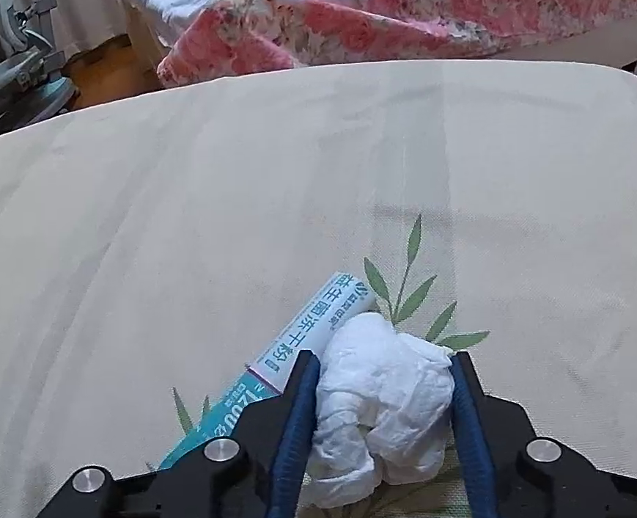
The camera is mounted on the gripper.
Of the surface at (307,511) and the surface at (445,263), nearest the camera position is the surface at (307,511).
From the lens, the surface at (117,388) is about 15.0 cm away.
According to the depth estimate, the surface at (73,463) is 13.3 cm from the camera.
